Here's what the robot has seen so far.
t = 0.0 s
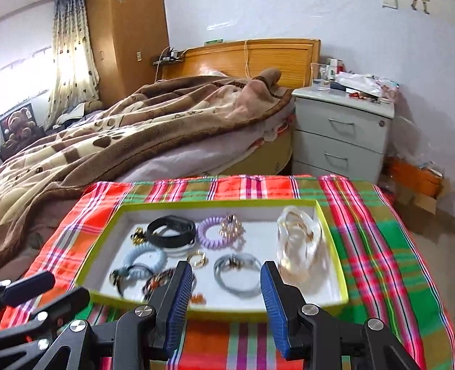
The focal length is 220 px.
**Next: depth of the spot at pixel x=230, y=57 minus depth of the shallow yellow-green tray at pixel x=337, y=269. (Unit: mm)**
1183

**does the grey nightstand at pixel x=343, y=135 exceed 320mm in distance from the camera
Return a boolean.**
True

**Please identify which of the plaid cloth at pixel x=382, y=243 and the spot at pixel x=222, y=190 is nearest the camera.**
plaid cloth at pixel x=382, y=243

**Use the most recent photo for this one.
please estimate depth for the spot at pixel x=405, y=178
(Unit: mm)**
795

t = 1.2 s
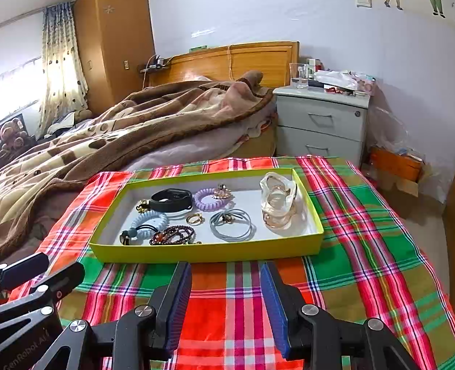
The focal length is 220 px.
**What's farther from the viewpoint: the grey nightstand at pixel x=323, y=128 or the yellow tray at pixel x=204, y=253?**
grey nightstand

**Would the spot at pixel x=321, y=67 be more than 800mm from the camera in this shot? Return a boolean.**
True

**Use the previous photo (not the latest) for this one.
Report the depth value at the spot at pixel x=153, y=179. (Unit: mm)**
561

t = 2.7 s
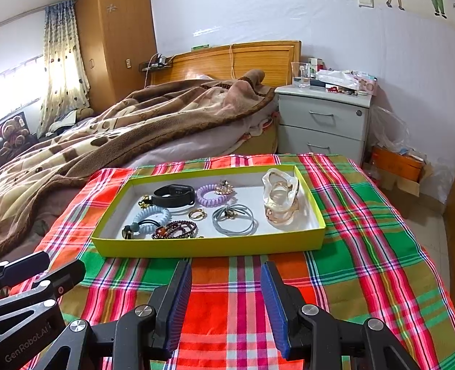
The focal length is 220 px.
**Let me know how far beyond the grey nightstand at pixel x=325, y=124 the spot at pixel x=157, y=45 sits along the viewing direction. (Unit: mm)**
1041

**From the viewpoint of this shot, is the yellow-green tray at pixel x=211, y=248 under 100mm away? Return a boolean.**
False

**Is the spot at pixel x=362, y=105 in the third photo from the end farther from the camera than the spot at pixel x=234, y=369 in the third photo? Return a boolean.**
True

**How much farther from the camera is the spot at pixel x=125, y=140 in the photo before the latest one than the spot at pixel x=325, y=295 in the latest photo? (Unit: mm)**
439

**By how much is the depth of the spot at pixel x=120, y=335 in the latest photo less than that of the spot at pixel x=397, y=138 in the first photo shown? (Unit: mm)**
746

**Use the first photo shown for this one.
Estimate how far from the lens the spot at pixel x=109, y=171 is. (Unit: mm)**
521

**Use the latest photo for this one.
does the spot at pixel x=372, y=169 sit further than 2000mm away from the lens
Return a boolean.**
False

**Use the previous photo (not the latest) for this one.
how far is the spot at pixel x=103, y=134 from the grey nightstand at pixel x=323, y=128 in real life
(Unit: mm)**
992

